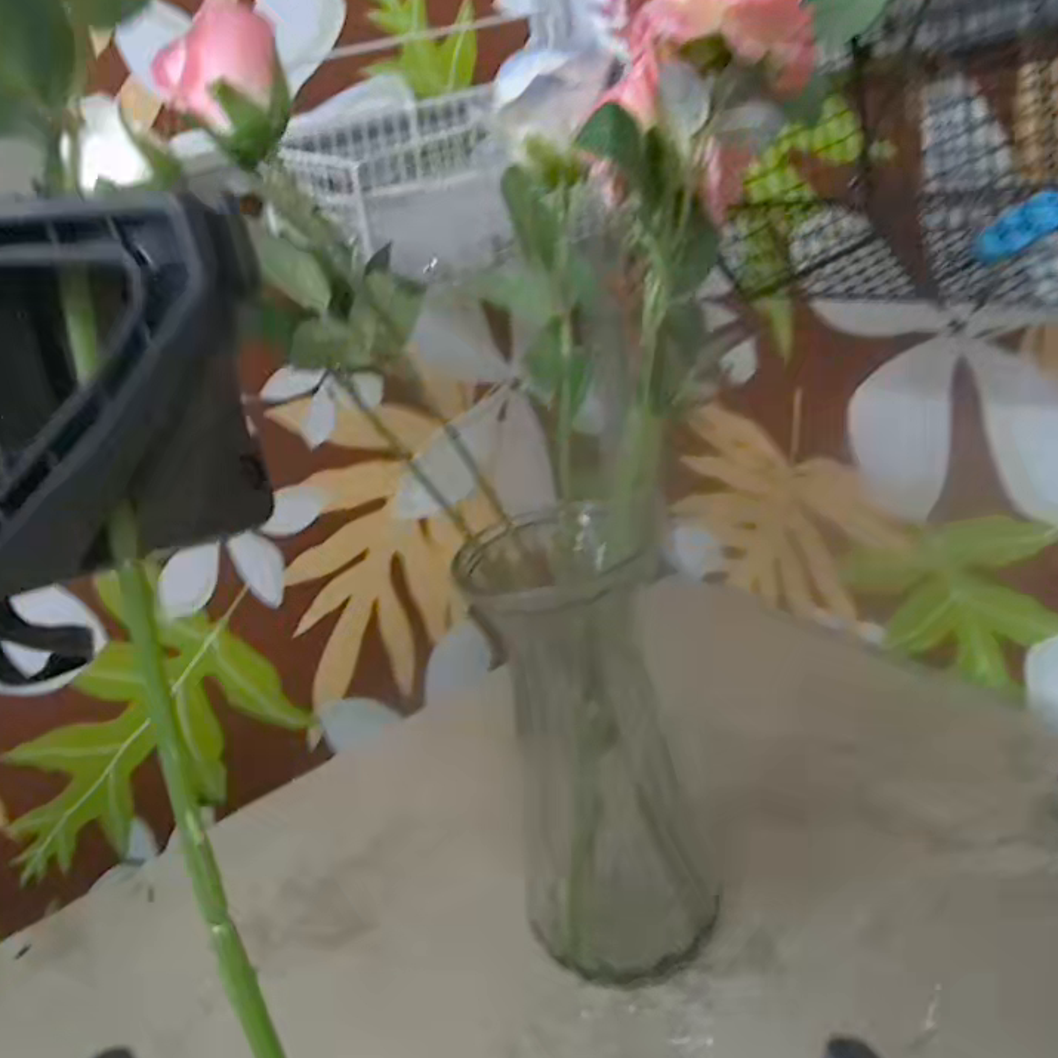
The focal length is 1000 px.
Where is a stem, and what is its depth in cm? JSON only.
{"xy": [126, 561], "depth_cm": 18.0}
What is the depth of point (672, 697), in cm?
72.6
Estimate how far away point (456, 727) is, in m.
0.762
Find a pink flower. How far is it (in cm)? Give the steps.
Pixel: (225, 56)
Edge pixels: (182, 113), (266, 19)
Apparent size = sqrt((266 - 182)**2 + (113 - 19)**2) = 126 px
Physical size ~ 5.1 cm
Distance from the camera = focal length * physical size / apparent size = 1000 * 5.1 / 126 = 40.5 cm
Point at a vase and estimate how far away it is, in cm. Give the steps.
Pixel: (549, 574)
Edge pixels: (544, 511), (644, 978)
Apparent size = sqrt((644 - 544)**2 + (978 - 511)**2) = 478 px
Physical size ~ 22.6 cm
Distance from the camera = focal length * physical size / apparent size = 1000 * 22.6 / 478 = 47.3 cm
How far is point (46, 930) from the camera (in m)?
0.659
